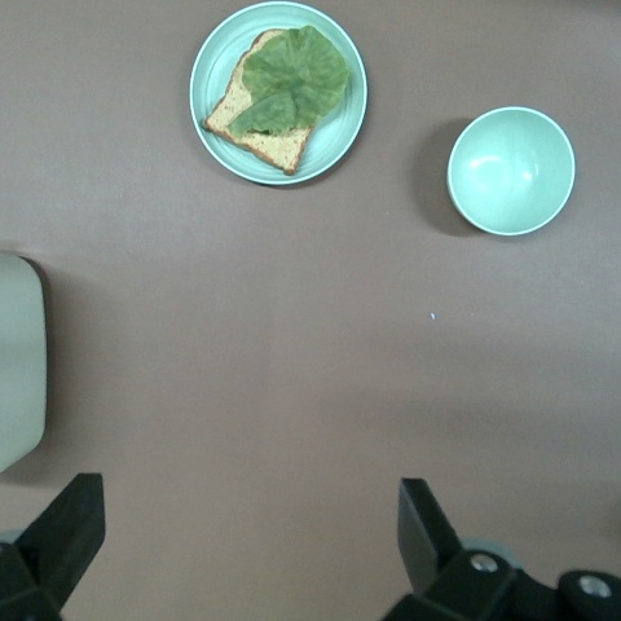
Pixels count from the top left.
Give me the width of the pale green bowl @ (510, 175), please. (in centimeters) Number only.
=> 13.3
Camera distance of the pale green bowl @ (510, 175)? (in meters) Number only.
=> 0.574
